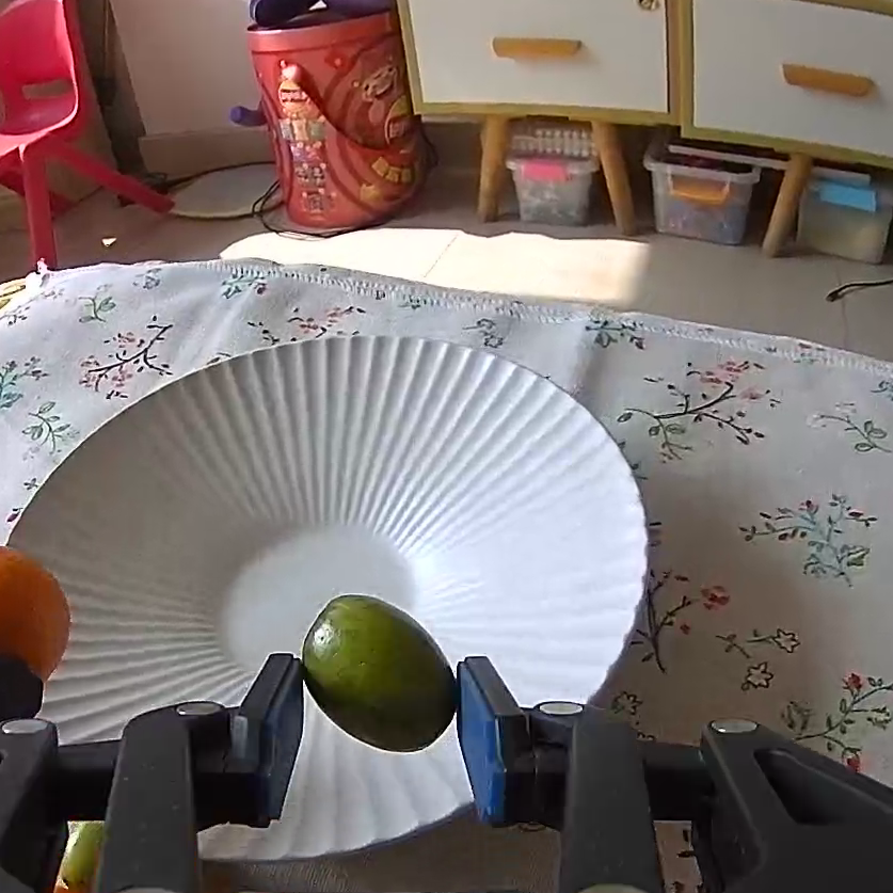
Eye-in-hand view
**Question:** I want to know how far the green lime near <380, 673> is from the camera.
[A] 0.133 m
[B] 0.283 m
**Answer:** [A]

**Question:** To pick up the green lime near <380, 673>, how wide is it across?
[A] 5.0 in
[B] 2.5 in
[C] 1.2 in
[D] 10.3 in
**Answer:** [C]

